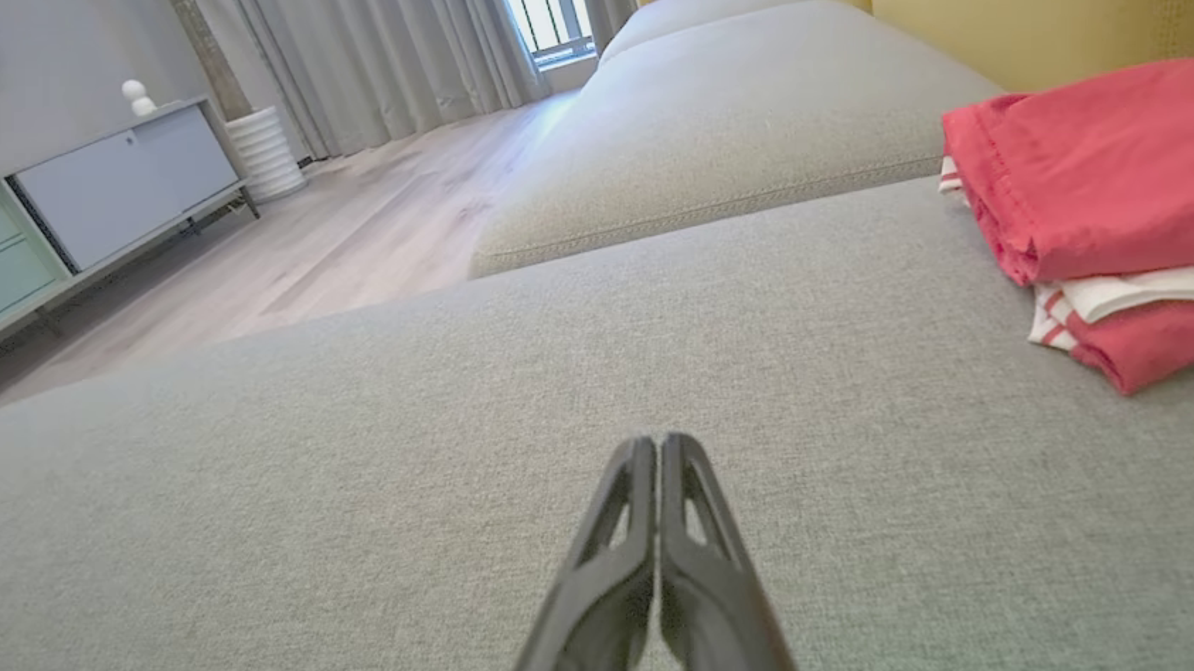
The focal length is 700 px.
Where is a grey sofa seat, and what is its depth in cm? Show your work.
Position in the image: (765, 109)
Edges: (528, 163), (960, 65)
Span in the image = √((960 − 528)² + (163 − 65)²) = 443 px
Physical span ≈ 47.4 cm
Depth = focal length × physical span ÷ span in the image = 700 × 47.4 ÷ 443 = 74.9 cm
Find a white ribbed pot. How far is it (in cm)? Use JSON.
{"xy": [274, 177], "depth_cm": 311.6}
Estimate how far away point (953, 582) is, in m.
0.179
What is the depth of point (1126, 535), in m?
0.177
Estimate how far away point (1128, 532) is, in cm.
17.8
